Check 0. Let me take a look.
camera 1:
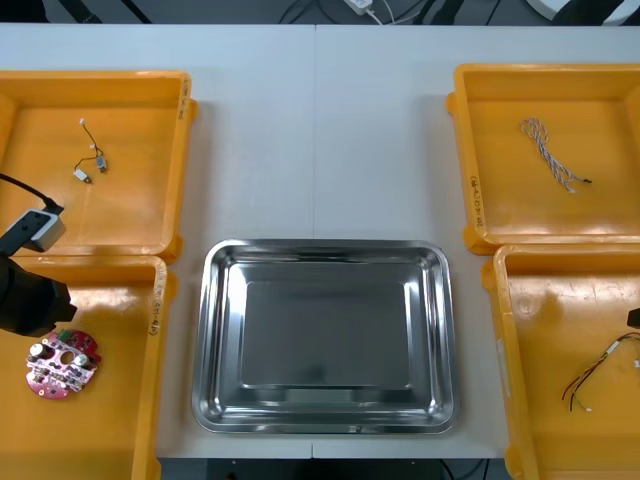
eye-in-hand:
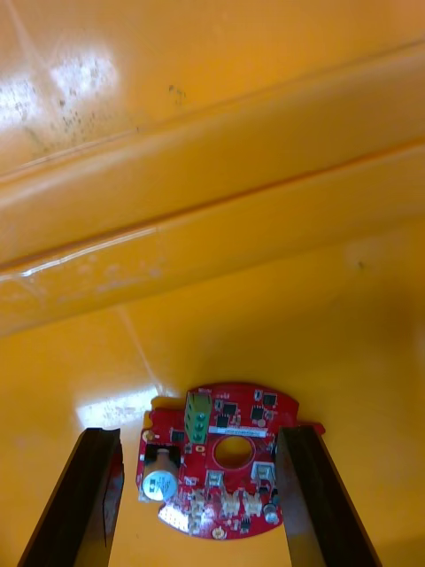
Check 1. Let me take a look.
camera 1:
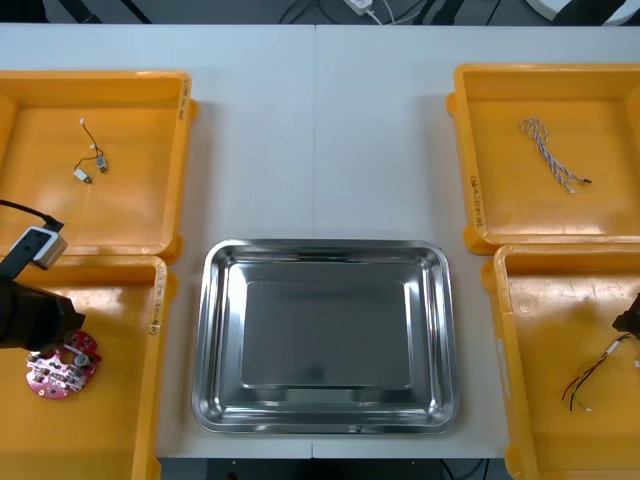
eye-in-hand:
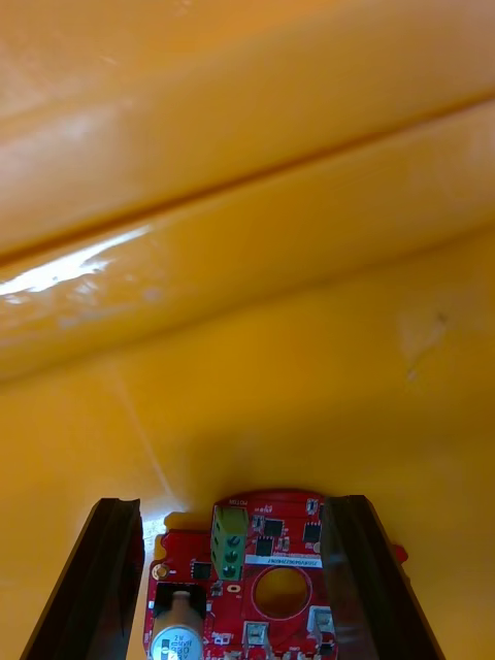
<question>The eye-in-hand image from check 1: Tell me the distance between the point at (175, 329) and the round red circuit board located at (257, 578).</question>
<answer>9.1cm</answer>
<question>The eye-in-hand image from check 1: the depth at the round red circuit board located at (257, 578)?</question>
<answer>13.8cm</answer>
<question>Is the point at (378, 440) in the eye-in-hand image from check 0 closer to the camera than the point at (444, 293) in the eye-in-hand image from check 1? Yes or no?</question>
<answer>no</answer>
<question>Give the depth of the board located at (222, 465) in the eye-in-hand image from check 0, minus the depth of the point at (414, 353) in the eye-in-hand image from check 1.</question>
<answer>4.3cm</answer>
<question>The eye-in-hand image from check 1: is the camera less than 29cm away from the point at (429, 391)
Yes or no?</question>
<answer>yes</answer>
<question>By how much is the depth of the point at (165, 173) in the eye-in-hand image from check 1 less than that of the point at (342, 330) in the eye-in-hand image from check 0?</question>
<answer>4.4cm</answer>
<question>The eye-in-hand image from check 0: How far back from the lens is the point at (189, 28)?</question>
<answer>11.2cm</answer>
